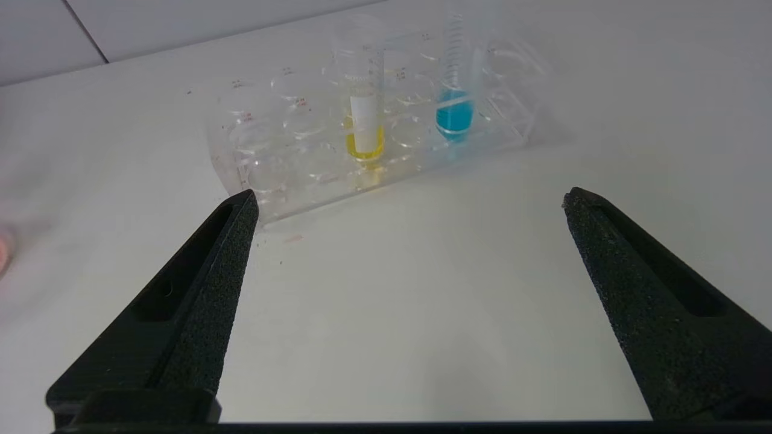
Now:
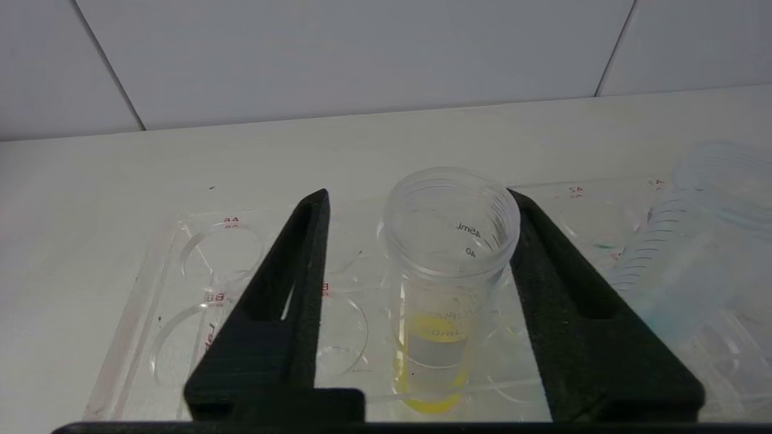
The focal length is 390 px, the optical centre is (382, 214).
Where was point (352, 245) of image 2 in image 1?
[305, 111]
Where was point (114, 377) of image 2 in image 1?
[179, 207]
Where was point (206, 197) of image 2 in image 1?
[189, 101]
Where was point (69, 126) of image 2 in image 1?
[45, 67]
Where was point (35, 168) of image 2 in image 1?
[35, 104]
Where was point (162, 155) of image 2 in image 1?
[138, 78]
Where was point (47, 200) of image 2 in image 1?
[62, 124]
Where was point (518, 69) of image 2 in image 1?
out of view
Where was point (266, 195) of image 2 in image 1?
[234, 92]
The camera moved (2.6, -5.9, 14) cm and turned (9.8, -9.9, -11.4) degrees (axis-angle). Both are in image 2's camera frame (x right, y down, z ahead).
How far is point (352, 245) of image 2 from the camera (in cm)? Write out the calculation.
In image 1: (305, 111)
Lens distortion: small
With the camera's turn undone = (305, 111) rotated by (-9.8, 9.9, 11.4) degrees = (389, 175)
Shift in y = 175 - 245 = -70 px
Pixels from centre = 175 - 214 = -39 px
Depth = (focal length × move down - pixels from centre × move ahead) / shift = (390 × (-5.9) - (-39) × 14) / (-70) = (-2301 - (-546)) / (-70) = -1755 / (-70) = 25.1 cm
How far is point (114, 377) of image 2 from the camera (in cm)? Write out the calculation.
In image 1: (179, 207)
Lens distortion: small
With the camera's turn undone = (179, 207) rotated by (-9.8, 9.9, 11.4) degrees = (256, 241)
Shift in x = 256 - 114 = 142 px
Pixels from centre = 256 - 382 = -126 px
Depth = (focal length × move right - pixels from centre × move ahead) / shift = (390 × 2.6 - (-126) × 14) / 142 = (1014 - (-1764)) / 142 = 2778 / 142 = 19.6 cm
